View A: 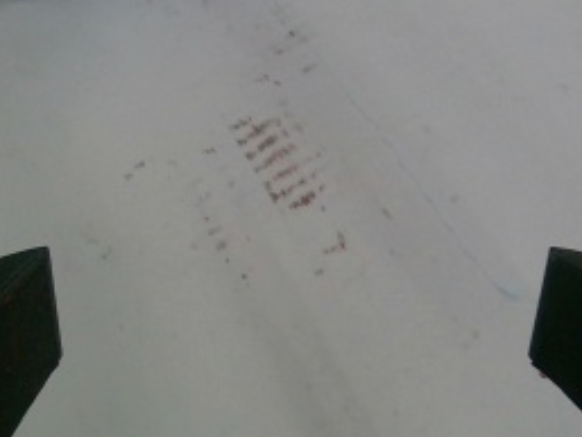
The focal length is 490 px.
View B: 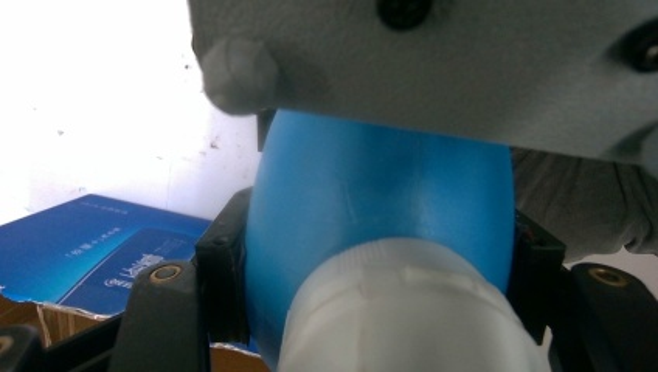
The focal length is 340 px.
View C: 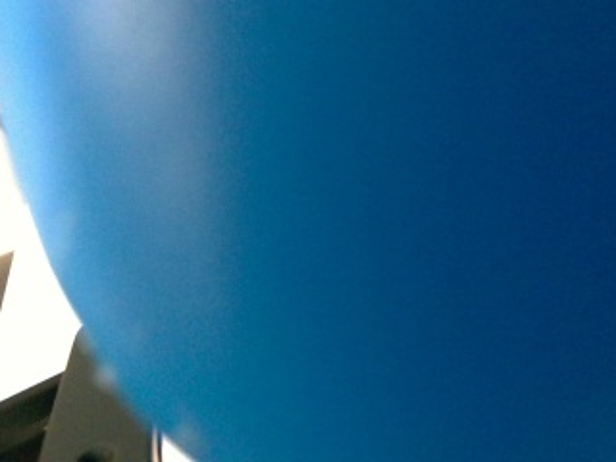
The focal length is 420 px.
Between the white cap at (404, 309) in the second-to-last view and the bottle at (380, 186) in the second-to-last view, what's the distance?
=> 27 mm
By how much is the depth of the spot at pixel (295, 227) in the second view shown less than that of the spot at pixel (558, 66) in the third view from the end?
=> 249 mm
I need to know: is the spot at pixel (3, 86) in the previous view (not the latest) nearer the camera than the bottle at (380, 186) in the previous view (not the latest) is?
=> no
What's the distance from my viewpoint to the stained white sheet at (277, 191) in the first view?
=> 292 mm
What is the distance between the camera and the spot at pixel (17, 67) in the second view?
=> 319 mm
